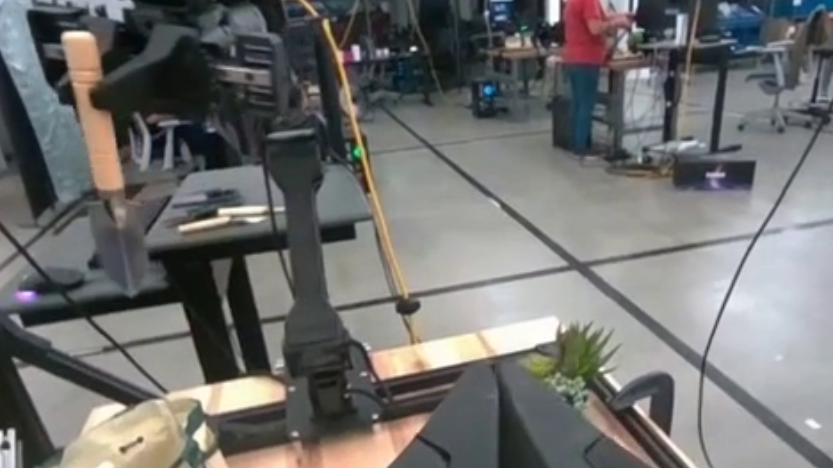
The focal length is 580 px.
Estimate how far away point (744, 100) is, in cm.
623.6
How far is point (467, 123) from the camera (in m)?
7.12
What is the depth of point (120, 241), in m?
0.38
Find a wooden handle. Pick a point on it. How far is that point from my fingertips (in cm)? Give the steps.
Where the fingertips would meet: pixel (494, 388), depth ~ 10.9 cm
Wooden handle: pixel (80, 47), depth ~ 33.9 cm
Forward = object depth - fingertip depth = 33.9 - 10.9 = 23.0 cm
Right of the fingertips ~ -22.2 cm
Down from the fingertips ~ -16.2 cm
Total distance = sqrt(forward**2 + right**2 + down**2) = sqrt(23.0**2 + (-22.2)**2 + (-16.2)**2) = 35.8 cm
